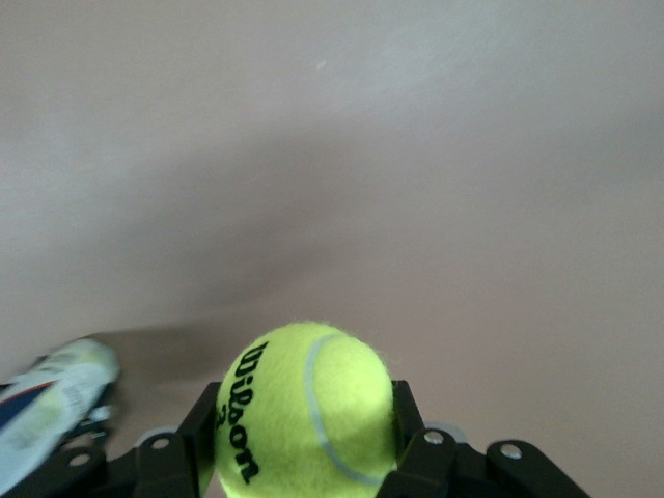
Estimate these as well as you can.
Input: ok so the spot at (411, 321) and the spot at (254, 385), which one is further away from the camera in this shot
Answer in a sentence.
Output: Out of the spot at (411, 321) and the spot at (254, 385), the one further from the camera is the spot at (411, 321).
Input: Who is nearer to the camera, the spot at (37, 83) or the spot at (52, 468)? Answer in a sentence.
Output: Measured from the camera, the closer of the spot at (37, 83) and the spot at (52, 468) is the spot at (52, 468).
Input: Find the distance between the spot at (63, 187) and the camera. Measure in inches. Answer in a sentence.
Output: The spot at (63, 187) sits 16.9 inches from the camera.
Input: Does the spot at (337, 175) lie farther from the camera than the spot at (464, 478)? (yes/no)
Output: Yes.
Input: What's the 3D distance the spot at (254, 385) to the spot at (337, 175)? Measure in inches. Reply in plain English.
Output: Straight-line distance, the spot at (254, 385) to the spot at (337, 175): 12.5 inches.
